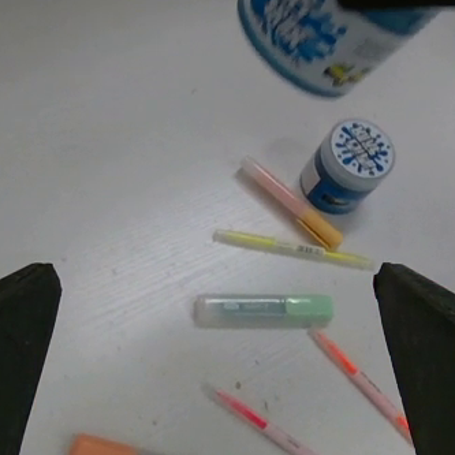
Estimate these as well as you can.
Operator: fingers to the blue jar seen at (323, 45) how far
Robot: 9.7 cm
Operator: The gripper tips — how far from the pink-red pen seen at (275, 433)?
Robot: 30.1 cm
